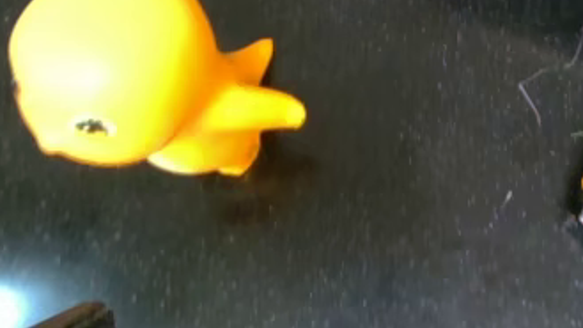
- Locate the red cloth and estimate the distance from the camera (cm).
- I don't see the red cloth anywhere in the frame.
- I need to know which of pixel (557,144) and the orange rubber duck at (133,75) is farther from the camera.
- Probably pixel (557,144).
